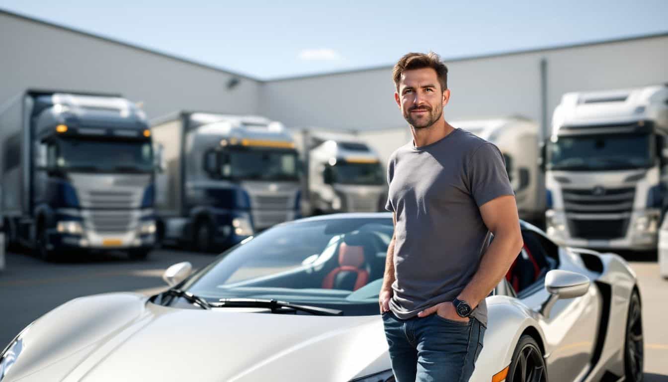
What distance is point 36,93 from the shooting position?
1606 cm

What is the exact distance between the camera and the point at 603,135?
15.0 meters

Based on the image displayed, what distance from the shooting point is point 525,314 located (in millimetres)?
3059

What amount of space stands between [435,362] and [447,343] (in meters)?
0.07

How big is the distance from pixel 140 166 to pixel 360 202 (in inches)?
268

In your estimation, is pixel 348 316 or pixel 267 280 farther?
pixel 267 280

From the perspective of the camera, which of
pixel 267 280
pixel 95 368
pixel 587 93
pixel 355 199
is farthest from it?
pixel 355 199

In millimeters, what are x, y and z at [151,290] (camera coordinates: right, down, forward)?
(-2471, 1345, 9688)

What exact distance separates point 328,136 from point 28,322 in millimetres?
14527

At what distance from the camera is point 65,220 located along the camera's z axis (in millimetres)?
14578

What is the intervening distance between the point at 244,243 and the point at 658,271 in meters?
10.5

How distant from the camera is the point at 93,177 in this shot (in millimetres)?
14758

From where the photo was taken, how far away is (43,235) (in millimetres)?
14898

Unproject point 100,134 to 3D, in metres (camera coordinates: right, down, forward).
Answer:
(-4.86, -1.18, 14.83)

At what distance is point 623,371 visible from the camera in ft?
14.4

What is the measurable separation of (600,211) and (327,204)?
25.3 feet

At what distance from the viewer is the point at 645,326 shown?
22.3ft

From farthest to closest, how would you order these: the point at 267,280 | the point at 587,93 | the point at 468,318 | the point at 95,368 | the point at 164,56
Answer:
the point at 164,56
the point at 587,93
the point at 267,280
the point at 95,368
the point at 468,318

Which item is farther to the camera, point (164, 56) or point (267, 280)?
point (164, 56)

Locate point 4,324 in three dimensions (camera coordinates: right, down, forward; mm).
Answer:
(-3267, 1317, 7074)

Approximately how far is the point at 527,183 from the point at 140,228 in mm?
9837

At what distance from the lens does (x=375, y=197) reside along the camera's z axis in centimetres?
2045

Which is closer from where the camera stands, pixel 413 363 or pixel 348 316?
pixel 413 363
